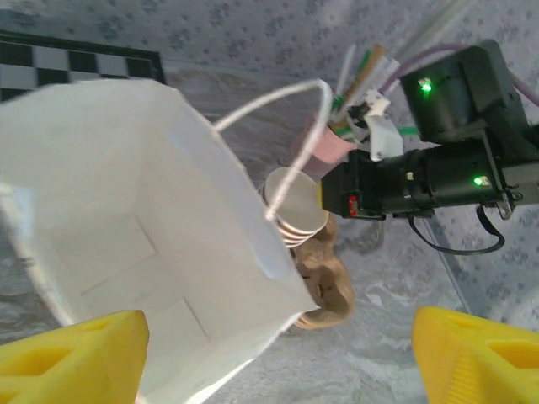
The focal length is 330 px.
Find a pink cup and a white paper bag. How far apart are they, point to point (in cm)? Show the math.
Pink cup: at (324, 148), depth ≈ 58.7 cm
White paper bag: at (126, 219), depth ≈ 45.6 cm
Gap in the image plane ≈ 31.7 cm
Depth gap = 58.7 − 45.6 = 13.1 cm
Distance = √(gap in the image plane² + depth gap²) = √(31.7² + 13.1²) = 34.3 cm
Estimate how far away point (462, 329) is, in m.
0.074
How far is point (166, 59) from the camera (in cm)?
62.3
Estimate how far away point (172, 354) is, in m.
0.409
